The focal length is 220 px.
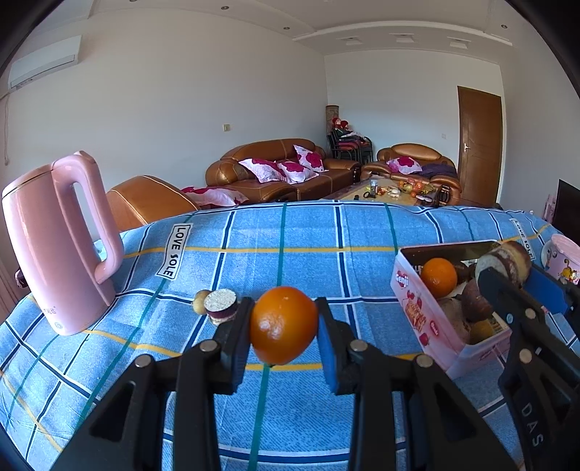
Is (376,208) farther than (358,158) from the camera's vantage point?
No

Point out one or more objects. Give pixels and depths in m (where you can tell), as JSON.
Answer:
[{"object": "small yellowish fruit", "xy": [198, 301], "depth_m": 0.214}, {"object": "pink kettle", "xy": [62, 250]}, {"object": "box", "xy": [417, 308], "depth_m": 0.176}]

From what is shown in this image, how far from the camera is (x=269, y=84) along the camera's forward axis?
257.2 cm

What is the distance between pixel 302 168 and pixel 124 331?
2.507 meters

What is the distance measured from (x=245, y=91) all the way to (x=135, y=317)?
118.46 inches

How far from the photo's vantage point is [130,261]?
0.984 ft

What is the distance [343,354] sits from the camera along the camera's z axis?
0.236ft

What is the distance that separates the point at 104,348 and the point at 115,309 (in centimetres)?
7.7

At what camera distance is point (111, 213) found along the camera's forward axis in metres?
0.204

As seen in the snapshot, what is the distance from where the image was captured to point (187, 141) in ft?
6.588

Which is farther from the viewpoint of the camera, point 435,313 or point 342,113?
point 342,113

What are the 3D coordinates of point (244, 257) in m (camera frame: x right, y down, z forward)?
(-0.050, 0.012, 0.284)

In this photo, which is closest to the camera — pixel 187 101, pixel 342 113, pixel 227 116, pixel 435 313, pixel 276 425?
pixel 276 425

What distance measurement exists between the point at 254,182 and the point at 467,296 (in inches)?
82.76

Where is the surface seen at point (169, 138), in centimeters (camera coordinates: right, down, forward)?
(-116.0, -110.5, 183.7)

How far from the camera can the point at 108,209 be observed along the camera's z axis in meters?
0.198

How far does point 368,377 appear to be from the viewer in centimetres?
5.8

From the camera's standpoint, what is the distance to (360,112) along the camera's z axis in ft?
11.282
